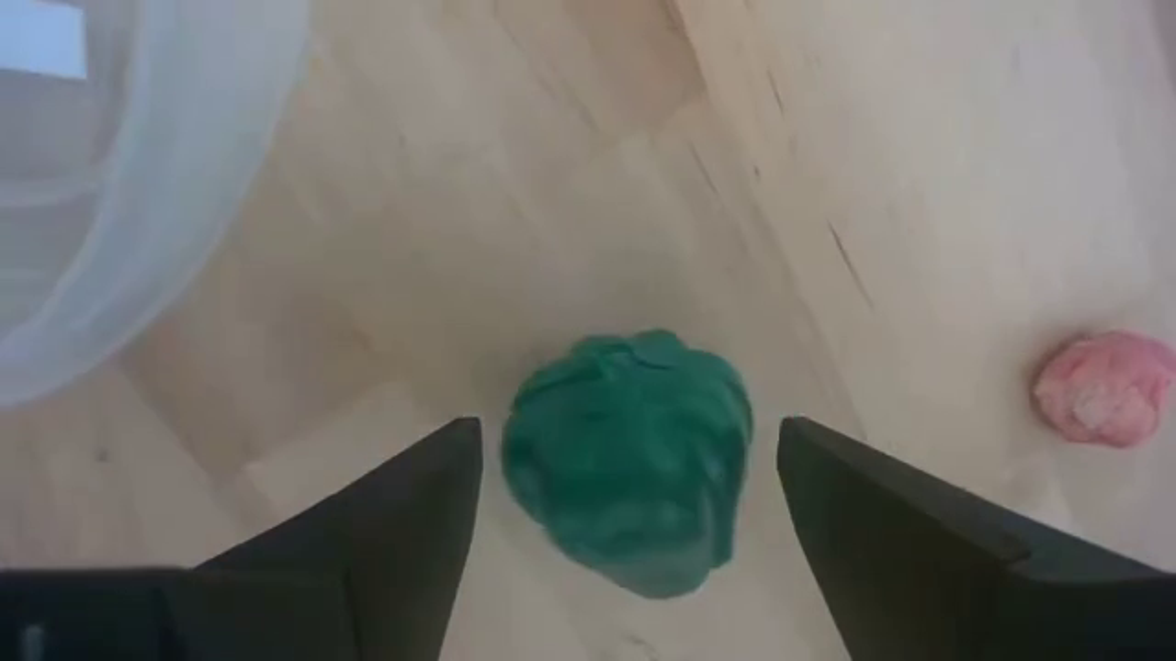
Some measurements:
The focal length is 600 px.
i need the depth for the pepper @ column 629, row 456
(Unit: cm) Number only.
9.9
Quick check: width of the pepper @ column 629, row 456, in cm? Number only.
4.4
